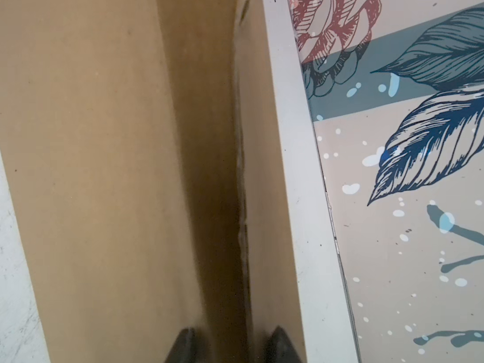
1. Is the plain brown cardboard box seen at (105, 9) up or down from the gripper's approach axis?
Up.
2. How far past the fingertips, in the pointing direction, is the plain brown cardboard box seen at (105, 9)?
About 43mm.
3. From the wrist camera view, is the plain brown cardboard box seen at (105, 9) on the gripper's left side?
yes
